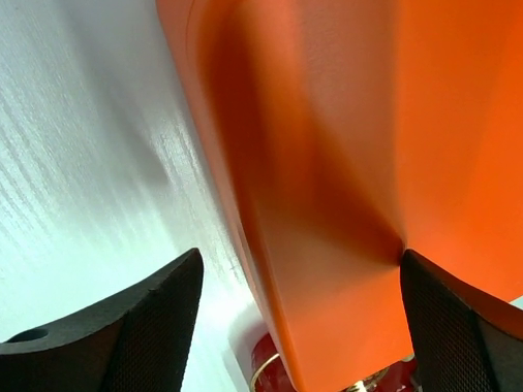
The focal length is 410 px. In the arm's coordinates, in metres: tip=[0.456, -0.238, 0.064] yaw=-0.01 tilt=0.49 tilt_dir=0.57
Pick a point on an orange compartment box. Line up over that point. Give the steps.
Orange compartment box: pixel (439, 108)
Where the gripper would land: (299, 258)
Gap right in the picture ≈ 0.034 m
Gap up in the picture ≈ 0.059 m
Picture right, in the arm's axes = (cos(yaw), sin(yaw)) = (cos(-0.01), sin(-0.01)) = (1.000, -0.010)
Picture up, in the arm's axes = (-sin(yaw), cos(yaw)) = (0.010, 1.000)
Move = gap right × picture right + gap up × picture up = 0.034 × (1.000, -0.010) + 0.059 × (0.010, 1.000) = (0.035, 0.059) m
Goal = tip + move = (0.456, -0.238) + (0.035, 0.059) = (0.491, -0.179) m
Length of the move = √(0.035² + 0.059²) = 0.069 m
Lined up already (within 0.02 m)? 0.069 ≥ 0.02, so no
